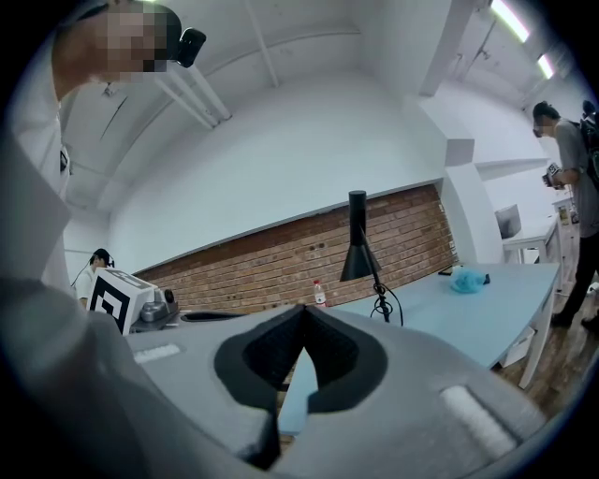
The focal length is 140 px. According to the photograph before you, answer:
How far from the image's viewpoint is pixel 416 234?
0.897 meters

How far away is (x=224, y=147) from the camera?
111.7cm

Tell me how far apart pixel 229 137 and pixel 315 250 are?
1.335m

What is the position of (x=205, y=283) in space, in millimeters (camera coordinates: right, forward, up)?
(-890, 1123, -425)

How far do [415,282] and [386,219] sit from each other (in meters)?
0.509

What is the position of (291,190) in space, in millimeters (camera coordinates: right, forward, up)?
(-72, 947, 323)

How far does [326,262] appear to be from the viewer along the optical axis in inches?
38.73

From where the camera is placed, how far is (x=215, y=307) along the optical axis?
1.081 meters

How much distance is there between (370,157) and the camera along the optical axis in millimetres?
888

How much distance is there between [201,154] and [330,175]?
1332 mm

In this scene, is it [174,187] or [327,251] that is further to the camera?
[174,187]

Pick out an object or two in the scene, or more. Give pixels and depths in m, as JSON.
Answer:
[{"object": "lamp", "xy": [362, 254], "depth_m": 0.380}]

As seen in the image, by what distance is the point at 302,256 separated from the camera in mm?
1013

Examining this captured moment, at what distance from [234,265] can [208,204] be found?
1.852 ft

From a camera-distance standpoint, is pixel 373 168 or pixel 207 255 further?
pixel 207 255

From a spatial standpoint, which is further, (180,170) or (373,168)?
(180,170)

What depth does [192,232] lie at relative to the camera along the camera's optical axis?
3.476 feet

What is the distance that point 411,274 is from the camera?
0.870 meters
